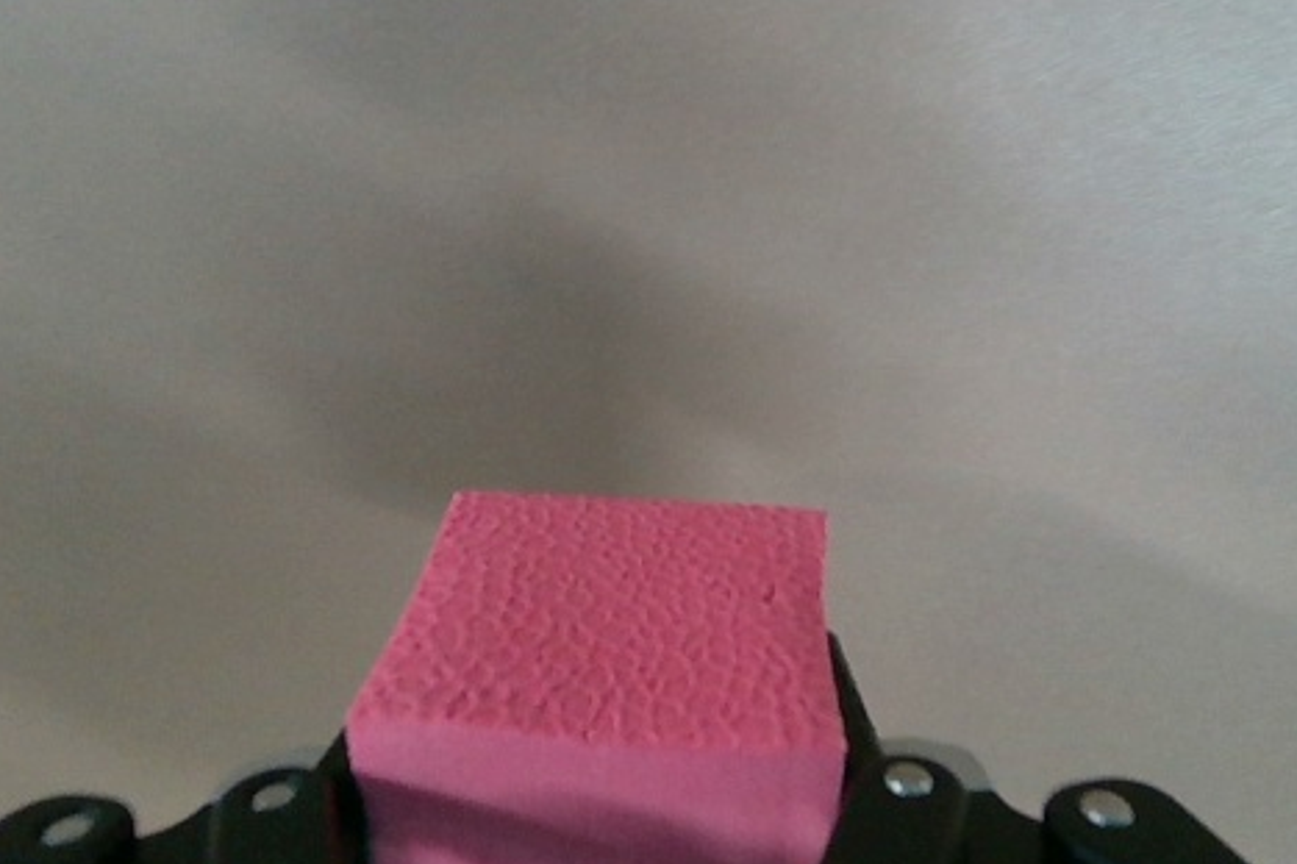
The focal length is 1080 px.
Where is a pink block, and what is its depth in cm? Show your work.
Position in the image: (595, 740)
Opposite edges: (348, 719), (840, 719)
Apparent size = 840 − 348 = 492 px
Physical size ≈ 5.5 cm
Distance from the camera = focal length × physical size / apparent size = 1080 × 5.5 / 492 = 12.1 cm
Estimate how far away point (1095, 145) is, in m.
0.23
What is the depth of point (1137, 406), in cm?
24.4
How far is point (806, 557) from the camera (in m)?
0.15
